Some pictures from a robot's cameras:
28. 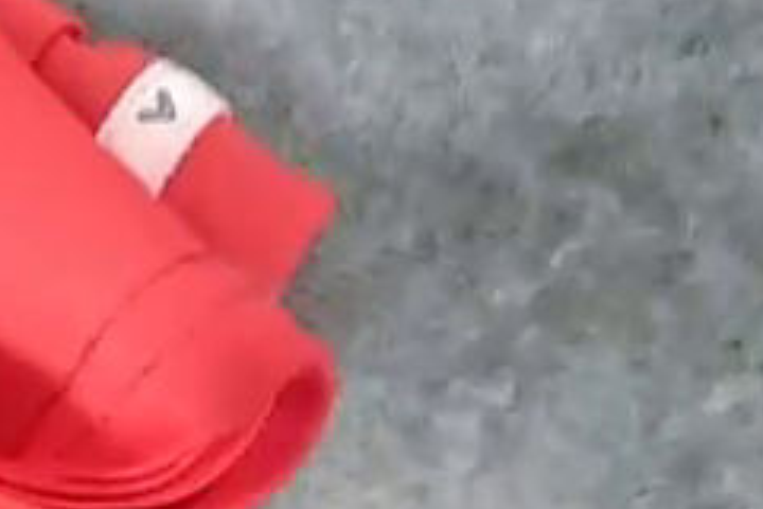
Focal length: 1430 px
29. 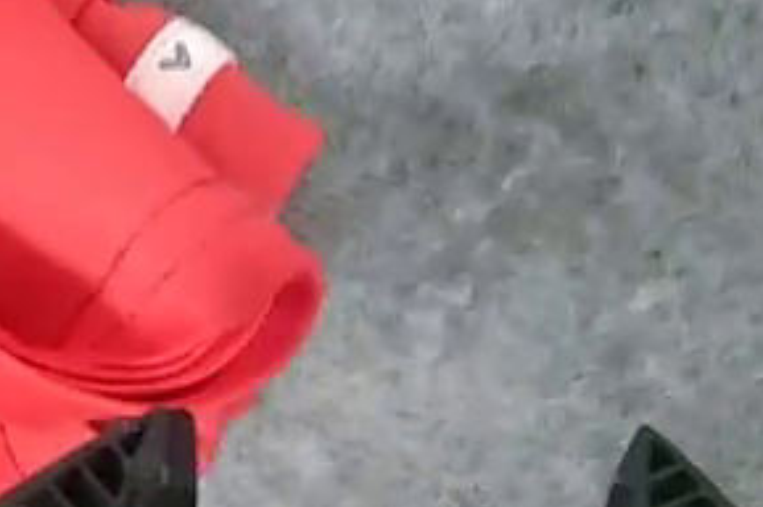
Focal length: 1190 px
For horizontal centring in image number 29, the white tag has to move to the right.
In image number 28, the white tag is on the left.
